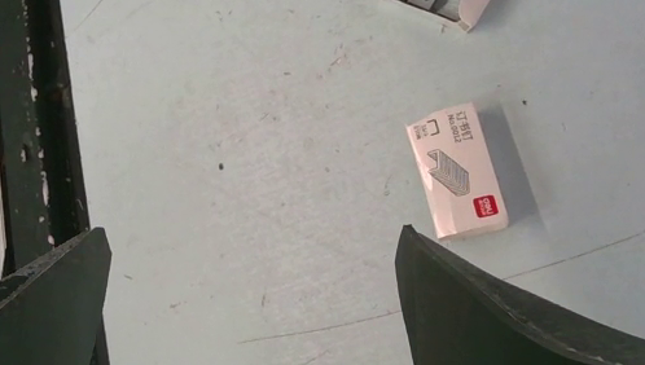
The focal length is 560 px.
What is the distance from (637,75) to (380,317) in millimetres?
149

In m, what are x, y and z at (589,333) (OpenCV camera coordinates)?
(0.040, 0.023, 0.089)

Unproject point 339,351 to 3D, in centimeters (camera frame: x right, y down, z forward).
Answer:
(0.8, 8.2, 27.3)

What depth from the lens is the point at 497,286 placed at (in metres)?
0.109

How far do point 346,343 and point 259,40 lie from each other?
0.562ft

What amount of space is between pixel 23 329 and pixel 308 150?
214 mm

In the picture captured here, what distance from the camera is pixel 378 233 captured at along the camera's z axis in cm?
27.4

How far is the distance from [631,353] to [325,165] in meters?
0.217

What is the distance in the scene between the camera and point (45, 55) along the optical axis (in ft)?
1.335

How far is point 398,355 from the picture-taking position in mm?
262

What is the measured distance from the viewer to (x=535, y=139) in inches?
9.96

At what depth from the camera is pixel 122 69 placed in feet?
1.169

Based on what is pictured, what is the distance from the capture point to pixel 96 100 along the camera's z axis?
1.188ft

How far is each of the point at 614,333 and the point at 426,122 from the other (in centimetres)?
17.1

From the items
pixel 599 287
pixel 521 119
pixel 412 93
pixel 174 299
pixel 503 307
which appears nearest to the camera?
pixel 503 307

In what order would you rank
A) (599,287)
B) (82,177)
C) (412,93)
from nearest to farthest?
(599,287)
(412,93)
(82,177)

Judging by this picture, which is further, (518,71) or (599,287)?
(518,71)

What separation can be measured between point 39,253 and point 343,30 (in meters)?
0.249

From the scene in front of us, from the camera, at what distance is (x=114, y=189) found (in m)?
0.345

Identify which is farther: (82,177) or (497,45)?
(82,177)

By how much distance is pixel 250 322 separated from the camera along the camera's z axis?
0.294m

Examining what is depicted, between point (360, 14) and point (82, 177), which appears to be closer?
point (360, 14)

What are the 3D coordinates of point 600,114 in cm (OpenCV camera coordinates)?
(11.3, -2.8, 24.5)
